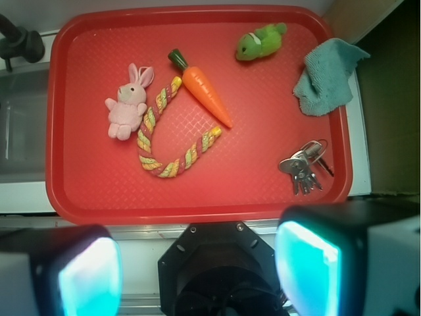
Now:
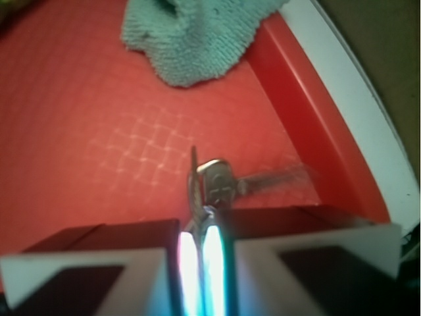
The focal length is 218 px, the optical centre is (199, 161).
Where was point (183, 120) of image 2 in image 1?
[302, 125]
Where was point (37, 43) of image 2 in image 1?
[263, 77]
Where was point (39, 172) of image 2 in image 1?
[254, 122]
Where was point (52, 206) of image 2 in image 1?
[255, 134]
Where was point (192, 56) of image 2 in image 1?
[315, 108]
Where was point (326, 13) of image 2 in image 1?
[363, 107]
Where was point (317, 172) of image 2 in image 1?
[336, 157]
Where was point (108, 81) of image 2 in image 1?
[284, 103]
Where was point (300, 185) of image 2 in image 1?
[329, 159]
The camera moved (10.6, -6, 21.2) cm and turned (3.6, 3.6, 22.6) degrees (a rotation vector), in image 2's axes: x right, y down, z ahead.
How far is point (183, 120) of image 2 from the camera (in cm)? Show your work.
Same point in image 1: (302, 125)
Lens distortion: small
Corrected for the turn = (302, 125) rotated by (-3.6, -3.6, -22.6) degrees = (267, 107)
Disparity in x = 267 - 183 = 84 px
Pixels from centre = 267 - 199 = 68 px
Depth = (focal length * move right - pixels from centre * move ahead) / disparity = (218 * 10.6 - 68 * 21.2) / 84 = (2310.8 - 1441.6) / 84 = 869.2 / 84 = 10.3 cm
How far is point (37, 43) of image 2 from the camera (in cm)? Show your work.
Same point in image 1: (263, 77)
Lens distortion: too large to triangulate
Depth ≈ 10.2 cm
